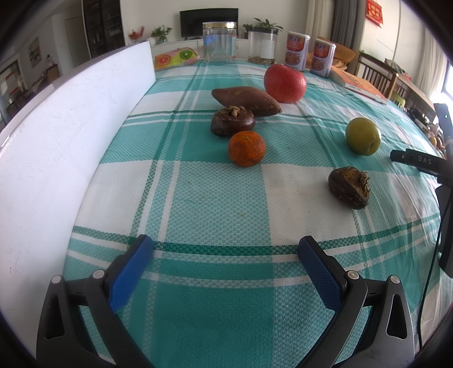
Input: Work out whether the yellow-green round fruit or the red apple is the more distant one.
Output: From the camera's viewpoint, the farther of the yellow-green round fruit and the red apple is the red apple.
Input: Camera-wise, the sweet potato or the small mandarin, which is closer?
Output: In the depth comparison of the sweet potato and the small mandarin, the closer one is the small mandarin.
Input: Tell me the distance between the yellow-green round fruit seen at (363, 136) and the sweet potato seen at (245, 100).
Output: Between the yellow-green round fruit and the sweet potato, the distance is 5.7 inches.
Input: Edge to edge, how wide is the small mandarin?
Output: The width across the small mandarin works out to 1.2 inches.
